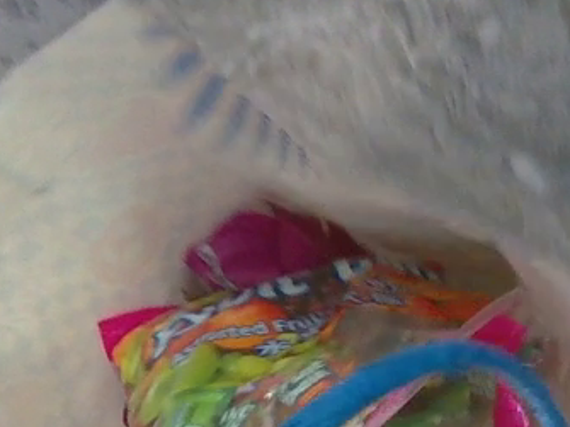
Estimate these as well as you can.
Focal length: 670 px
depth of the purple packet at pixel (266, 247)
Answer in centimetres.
About 35.2 centimetres.
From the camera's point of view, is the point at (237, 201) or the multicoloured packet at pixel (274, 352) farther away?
The point at (237, 201) is deeper.
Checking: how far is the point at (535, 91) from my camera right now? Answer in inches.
The depth is 17.8 inches.
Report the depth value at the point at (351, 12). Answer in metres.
0.548 metres or so.
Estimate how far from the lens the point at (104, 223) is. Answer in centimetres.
I'd estimate 37.3 centimetres.
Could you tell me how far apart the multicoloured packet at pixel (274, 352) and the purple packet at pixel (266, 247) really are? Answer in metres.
About 0.084 metres, straight-line.
